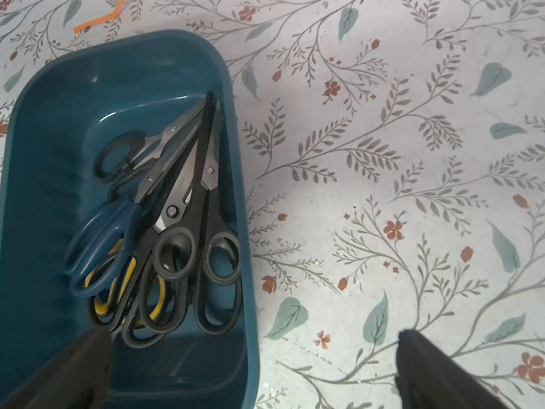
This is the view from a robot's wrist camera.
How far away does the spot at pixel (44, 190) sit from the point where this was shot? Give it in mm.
It's 231 mm away.
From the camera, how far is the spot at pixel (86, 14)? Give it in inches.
That's 11.4 in.
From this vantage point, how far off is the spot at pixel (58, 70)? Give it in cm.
It's about 21.9 cm away.
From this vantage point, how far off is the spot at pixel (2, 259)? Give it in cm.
Close to 19.5 cm.
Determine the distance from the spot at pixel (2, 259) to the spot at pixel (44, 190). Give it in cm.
approx 5.8 cm
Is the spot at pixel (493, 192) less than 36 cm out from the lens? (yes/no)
Yes
